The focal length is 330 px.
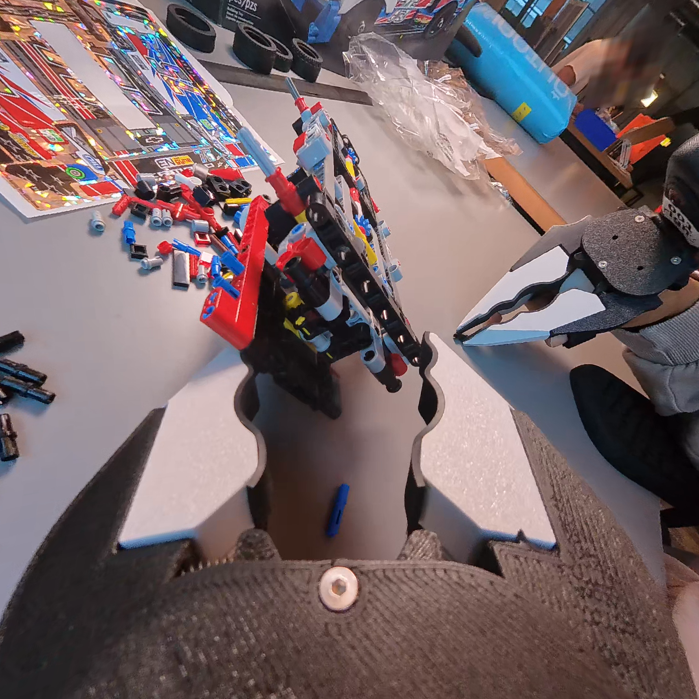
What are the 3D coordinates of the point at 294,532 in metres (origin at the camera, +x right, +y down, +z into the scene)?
(-0.025, 0.082, 0.142)

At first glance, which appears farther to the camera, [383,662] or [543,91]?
[543,91]

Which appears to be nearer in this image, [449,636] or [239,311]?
[449,636]

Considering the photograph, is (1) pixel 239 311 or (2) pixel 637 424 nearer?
(1) pixel 239 311

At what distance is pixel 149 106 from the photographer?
238 millimetres

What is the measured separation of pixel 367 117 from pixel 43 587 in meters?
0.562

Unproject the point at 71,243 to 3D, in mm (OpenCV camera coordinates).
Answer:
(-137, -52, 160)

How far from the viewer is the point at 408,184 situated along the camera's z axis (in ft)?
1.390

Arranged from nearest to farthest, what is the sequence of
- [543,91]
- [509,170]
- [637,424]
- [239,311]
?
1. [239,311]
2. [637,424]
3. [509,170]
4. [543,91]

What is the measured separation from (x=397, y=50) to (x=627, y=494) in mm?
527

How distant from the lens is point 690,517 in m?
0.591

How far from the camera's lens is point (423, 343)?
0.126 meters

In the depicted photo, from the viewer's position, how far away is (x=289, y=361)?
0.428 feet

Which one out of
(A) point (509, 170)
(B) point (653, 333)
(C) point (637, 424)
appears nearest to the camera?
(B) point (653, 333)

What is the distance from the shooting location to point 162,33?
28.0cm

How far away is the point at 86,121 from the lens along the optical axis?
20.1cm

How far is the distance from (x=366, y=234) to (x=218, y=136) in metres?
0.188

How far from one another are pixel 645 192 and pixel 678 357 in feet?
11.411

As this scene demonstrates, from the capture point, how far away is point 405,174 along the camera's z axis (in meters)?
0.436

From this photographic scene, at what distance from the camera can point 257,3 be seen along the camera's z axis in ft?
1.256

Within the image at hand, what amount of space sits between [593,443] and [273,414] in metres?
0.320

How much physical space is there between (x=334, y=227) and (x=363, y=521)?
137 mm

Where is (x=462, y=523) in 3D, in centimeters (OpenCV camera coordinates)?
(2.2, 3.4, 6.3)
